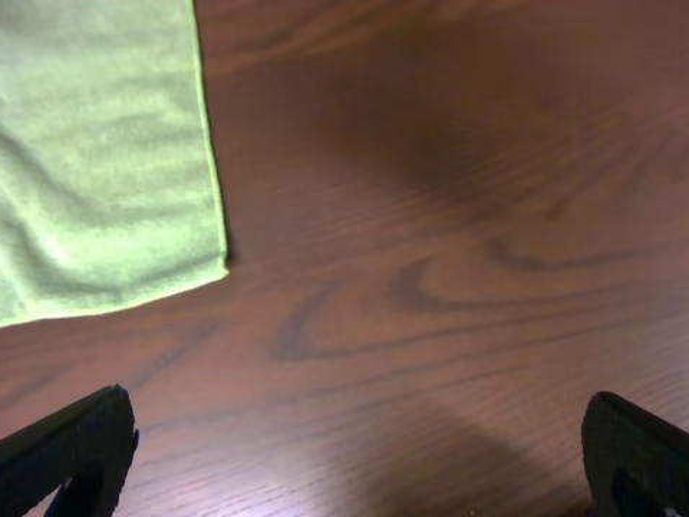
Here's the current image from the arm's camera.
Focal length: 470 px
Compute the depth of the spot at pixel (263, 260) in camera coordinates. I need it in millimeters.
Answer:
339 millimeters
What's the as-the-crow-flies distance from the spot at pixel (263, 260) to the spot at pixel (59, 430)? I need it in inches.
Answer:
10.5 inches
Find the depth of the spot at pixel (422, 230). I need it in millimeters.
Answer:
346 millimeters
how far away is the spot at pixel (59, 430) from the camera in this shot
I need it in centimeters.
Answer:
7.4 centimeters
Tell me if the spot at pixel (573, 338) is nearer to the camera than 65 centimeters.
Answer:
yep
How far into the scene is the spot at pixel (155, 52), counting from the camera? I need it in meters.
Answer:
0.355 meters
